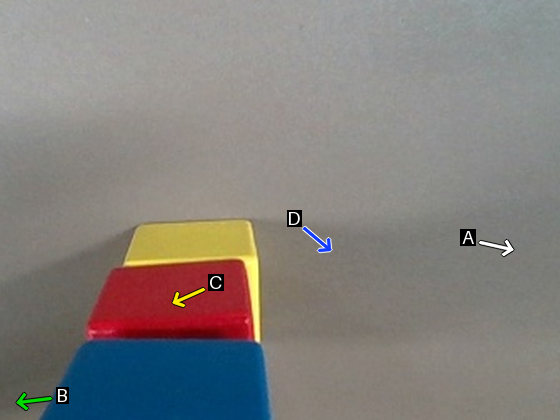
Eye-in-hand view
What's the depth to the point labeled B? about 29.0 cm
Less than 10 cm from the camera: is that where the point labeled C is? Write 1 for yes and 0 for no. 0
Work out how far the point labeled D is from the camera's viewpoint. about 28.5 cm
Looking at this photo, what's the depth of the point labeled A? about 29.3 cm
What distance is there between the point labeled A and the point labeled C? about 16.5 cm
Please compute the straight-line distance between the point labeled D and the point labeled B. about 16.3 cm
